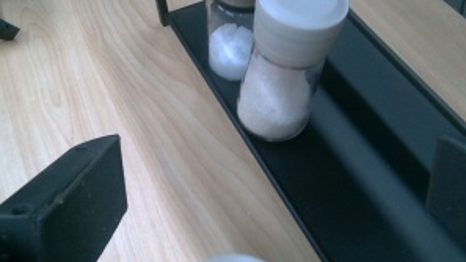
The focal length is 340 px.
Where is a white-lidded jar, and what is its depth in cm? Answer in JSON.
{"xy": [302, 7], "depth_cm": 21.0}
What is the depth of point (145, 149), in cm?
32.4
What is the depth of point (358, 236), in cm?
28.6
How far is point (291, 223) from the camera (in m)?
0.30
